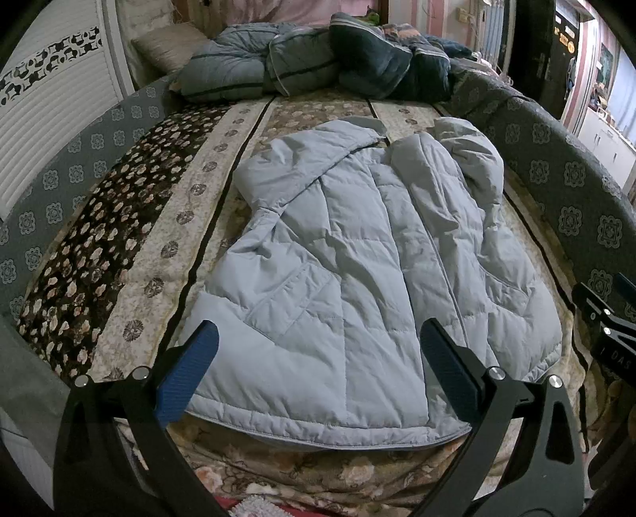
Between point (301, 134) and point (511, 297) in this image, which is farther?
point (301, 134)

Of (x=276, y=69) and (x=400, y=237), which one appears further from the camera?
(x=276, y=69)

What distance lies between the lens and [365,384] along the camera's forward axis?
224mm

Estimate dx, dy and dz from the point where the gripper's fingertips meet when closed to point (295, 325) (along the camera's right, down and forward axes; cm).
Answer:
(-2.5, 4.6, 13.9)

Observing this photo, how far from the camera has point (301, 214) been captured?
0.398 metres

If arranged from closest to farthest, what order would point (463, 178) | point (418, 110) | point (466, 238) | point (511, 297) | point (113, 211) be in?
point (511, 297)
point (466, 238)
point (463, 178)
point (113, 211)
point (418, 110)

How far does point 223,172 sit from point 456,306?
59.8 cm

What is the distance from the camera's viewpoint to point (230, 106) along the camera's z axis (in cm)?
91.5

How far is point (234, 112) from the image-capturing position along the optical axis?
2.788 feet

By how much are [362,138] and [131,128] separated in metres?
1.062

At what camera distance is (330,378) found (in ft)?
0.738

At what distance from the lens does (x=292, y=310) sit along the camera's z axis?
0.286 m

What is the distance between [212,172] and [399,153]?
47.5 cm

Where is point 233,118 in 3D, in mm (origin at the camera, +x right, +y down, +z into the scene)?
(-330, -529, 810)

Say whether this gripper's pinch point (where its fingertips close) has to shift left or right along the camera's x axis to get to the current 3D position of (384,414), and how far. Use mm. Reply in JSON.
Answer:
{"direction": "right", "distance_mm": 67}

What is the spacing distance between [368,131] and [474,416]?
2.103 ft

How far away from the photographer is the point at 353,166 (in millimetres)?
472

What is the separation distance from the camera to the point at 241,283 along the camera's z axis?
297mm

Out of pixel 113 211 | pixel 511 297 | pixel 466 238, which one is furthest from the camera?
pixel 113 211

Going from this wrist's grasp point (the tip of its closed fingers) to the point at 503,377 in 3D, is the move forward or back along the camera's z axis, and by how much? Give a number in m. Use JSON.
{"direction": "back", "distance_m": 0.072}

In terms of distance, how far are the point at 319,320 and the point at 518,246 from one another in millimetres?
382

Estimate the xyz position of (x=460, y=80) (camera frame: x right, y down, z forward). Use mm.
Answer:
(624, -759, 732)

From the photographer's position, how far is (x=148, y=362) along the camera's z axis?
0.288 metres

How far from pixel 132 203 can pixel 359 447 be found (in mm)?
766

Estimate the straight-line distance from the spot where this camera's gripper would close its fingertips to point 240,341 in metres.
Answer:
0.149

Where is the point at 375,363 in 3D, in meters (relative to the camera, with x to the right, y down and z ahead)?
(0.062, 0.118, 0.242)

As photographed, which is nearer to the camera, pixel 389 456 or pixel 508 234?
pixel 389 456
